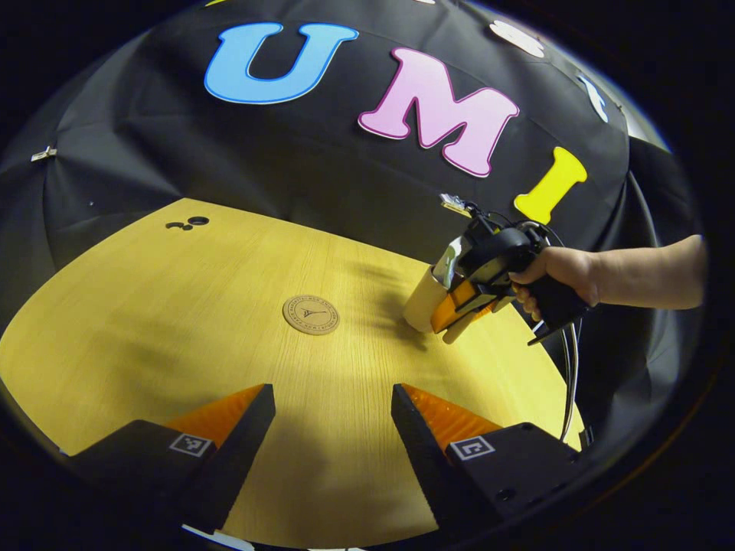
Question: The coaster at [311, 314] and the table at [154, 321]: which of them is farther from the lens?
Answer: The coaster.

Question: What's the z-distance of the cup at [422, 300] from the camera? A rough figure will do.
Answer: 36 cm.

Question: Does point [138, 296] appear closer to the camera than point [133, 216] in this picture? (yes/no)
Answer: Yes.

Question: Is it point [330, 197] or point [359, 330] that's farther from the camera?
Answer: Point [330, 197].

Question: What distance is there between the table at [154, 321] and the cup at [422, 300]? A rough figure will do.
Answer: 38 cm.

